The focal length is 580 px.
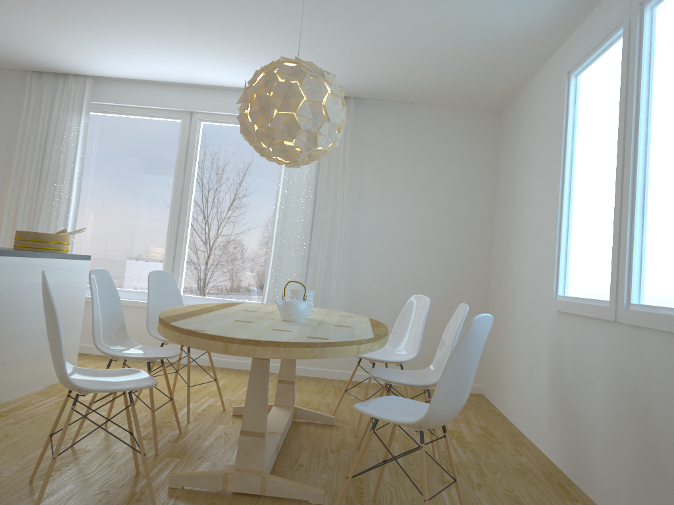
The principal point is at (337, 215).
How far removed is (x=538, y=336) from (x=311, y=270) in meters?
2.26

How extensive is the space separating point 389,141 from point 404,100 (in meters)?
0.42

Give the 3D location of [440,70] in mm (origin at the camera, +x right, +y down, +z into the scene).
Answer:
(836, -1178, 4725)

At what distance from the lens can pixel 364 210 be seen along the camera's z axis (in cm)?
564

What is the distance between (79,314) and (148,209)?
152cm

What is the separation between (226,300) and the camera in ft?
18.6

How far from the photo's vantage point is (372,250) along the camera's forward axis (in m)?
5.60

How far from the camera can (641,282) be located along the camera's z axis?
2627 mm

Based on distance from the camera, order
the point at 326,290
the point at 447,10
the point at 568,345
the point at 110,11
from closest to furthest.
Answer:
the point at 568,345 < the point at 447,10 < the point at 110,11 < the point at 326,290

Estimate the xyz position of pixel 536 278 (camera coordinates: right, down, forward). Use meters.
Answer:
(1.41, 0.44, 4.13)

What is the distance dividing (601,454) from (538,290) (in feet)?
4.53

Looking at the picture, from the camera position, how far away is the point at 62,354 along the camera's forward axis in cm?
220

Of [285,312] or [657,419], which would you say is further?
[285,312]

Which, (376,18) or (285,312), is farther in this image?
(376,18)

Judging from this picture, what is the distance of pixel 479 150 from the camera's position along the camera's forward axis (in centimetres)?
566

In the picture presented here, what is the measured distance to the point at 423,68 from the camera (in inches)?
186

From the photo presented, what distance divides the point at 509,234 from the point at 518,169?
1.82 feet

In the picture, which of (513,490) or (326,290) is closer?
(513,490)

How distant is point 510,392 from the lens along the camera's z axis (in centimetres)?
451

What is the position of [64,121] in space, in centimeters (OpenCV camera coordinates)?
(-270, -93, 576)

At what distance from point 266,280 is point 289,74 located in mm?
2794

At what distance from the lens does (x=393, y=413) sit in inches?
94.4

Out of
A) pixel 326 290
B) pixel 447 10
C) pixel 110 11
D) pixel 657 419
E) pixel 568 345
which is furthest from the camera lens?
pixel 326 290
